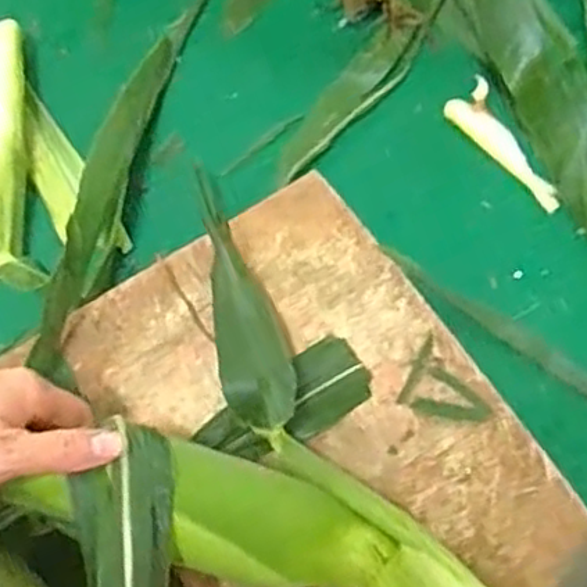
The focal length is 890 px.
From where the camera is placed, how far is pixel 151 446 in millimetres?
444

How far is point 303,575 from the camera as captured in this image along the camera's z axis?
1.494 ft

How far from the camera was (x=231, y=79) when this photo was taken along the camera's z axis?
61.4 centimetres

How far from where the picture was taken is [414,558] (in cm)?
46.5

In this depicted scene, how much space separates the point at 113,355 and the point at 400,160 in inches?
9.17

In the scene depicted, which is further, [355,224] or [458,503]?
[355,224]

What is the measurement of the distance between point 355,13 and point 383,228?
15.5 centimetres

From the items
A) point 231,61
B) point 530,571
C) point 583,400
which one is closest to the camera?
point 530,571

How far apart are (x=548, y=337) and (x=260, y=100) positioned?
24.3 cm

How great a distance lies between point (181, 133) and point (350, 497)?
26.7 centimetres

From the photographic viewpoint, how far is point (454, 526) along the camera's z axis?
505mm

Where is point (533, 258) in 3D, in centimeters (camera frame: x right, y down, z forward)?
(15.4, -2.1, 59.1)

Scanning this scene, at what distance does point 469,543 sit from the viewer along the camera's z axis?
0.502 meters

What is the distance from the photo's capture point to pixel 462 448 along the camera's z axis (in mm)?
519

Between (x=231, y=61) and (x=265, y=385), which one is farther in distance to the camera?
(x=231, y=61)

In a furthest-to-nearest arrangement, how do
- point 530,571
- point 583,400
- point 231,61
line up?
point 231,61
point 583,400
point 530,571

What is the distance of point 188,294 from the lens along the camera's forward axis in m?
0.541

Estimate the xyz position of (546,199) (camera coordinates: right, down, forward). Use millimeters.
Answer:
(164, -60, 603)

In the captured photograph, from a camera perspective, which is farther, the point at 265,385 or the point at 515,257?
the point at 515,257

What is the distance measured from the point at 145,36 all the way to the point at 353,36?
140 mm

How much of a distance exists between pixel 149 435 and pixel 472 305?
0.237 meters

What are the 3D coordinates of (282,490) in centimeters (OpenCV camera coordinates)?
(-0.6, 10.1, 44.6)

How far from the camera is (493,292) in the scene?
0.583 meters
